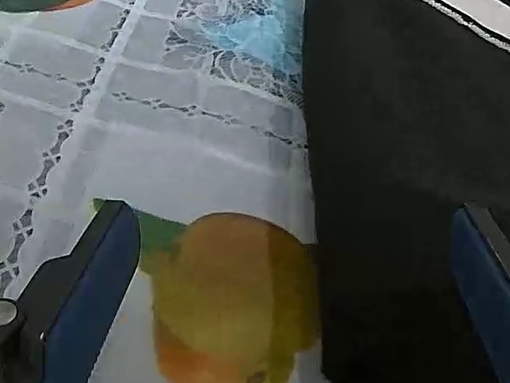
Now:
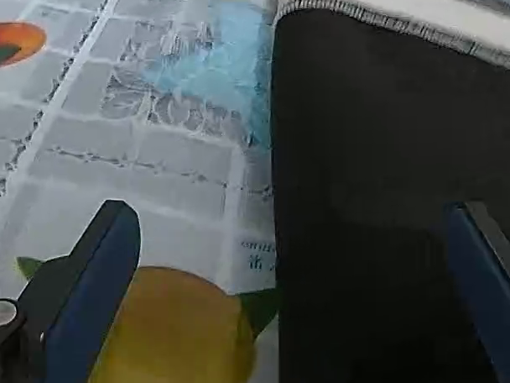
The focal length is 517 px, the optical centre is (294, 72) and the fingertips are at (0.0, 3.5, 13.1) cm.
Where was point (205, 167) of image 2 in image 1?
[271, 124]
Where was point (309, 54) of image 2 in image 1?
[335, 21]
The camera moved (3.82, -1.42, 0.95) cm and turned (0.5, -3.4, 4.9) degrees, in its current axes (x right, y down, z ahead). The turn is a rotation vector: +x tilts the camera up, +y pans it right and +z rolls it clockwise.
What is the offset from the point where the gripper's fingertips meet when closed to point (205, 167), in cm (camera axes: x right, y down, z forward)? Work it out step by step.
Same point in image 1: (271, 124)
Lens distortion: small
Corrected for the turn = (271, 124) rotated by (-0.5, 3.4, -4.9) degrees = (306, 129)
Shift in x = 306 - 205 = 101 px
Pixels from centre = 306 - 294 = 12 px
Depth = (focal length * move right - pixels from centre * move ahead) / shift = (517 * 3.82 - 12 * 0.95) / 101 = (1974.94 - 11.4) / 101 = 1963.54 / 101 = 19.4 cm
Right of the camera = (x - centre x) * depth / focal length = (205 - 294) * 19.4 / 517 = -3.3 cm
Down from the camera = (y - centre y) * depth / focal length = (167 - 72) * 19.4 / 517 = 3.6 cm
From the fingertips = (right, down, depth) - fingertips = (-3.3, 3.6, 19.4) - (0.0, 3.5, 13.1) = (-3.3, 0.1, 6.3) cm
Between the fingers? no
